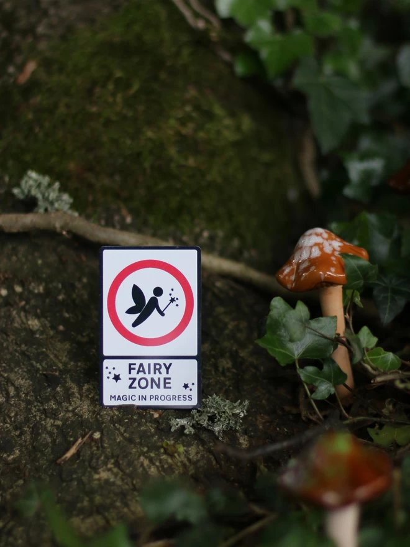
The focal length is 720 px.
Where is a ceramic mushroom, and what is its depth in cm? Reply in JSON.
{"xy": [326, 279], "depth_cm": 42.8}
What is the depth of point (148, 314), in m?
0.462
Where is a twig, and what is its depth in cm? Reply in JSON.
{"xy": [282, 444], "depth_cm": 37.5}
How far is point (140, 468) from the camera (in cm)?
42.5
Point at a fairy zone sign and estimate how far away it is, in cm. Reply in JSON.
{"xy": [151, 326], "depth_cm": 46.1}
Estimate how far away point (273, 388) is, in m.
0.487
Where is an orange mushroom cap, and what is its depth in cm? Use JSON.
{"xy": [338, 472], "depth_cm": 31.7}
